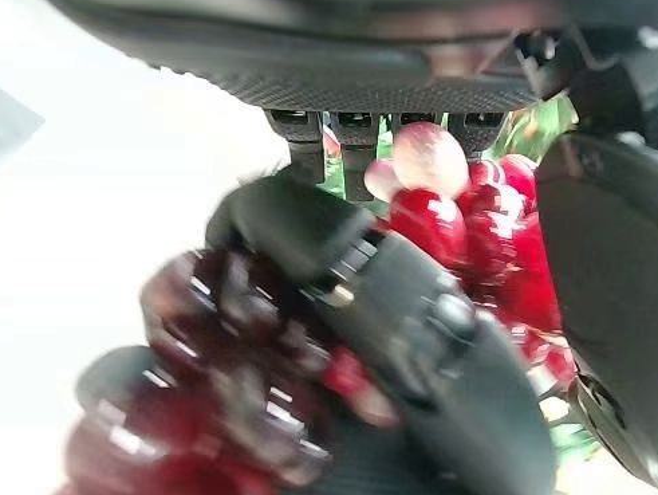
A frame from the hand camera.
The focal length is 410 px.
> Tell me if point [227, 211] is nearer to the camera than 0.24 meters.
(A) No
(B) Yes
B
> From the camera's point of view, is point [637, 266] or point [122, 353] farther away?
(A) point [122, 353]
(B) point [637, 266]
A
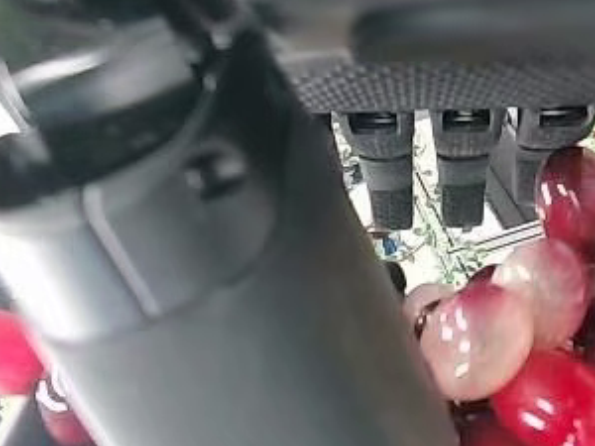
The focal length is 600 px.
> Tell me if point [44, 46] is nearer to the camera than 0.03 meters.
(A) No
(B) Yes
A
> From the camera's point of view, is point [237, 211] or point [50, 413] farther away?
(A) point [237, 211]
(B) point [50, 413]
B
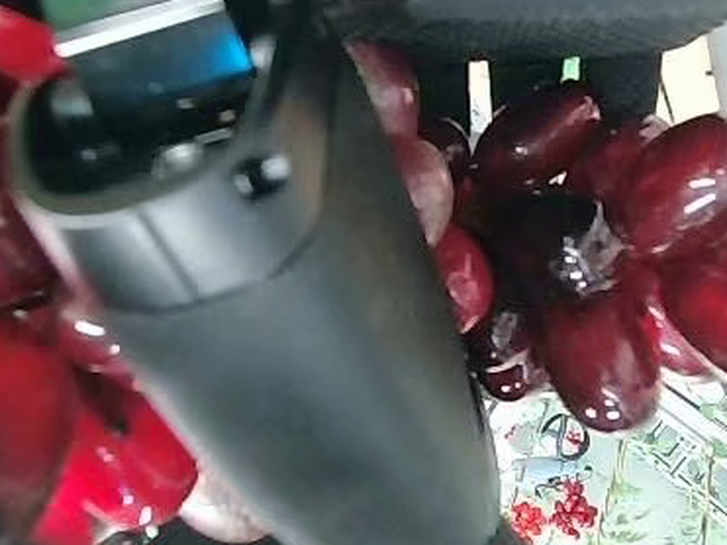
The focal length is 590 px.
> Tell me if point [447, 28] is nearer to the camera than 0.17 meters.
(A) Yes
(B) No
A
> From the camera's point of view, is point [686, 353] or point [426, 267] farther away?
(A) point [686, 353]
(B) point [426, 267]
A
